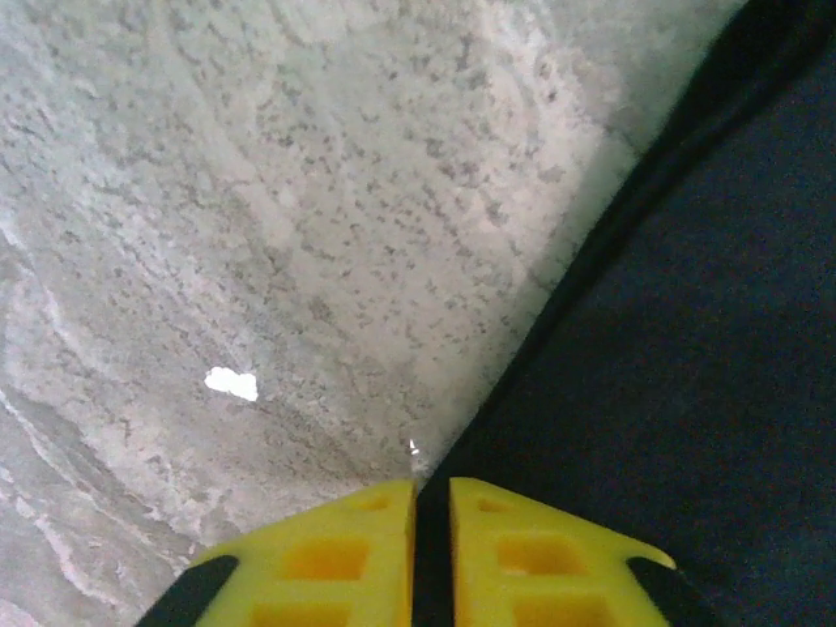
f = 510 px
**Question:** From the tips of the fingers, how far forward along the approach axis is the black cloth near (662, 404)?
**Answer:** 8 millimetres.

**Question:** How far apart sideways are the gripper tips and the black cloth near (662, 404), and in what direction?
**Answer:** Right by 42 millimetres.

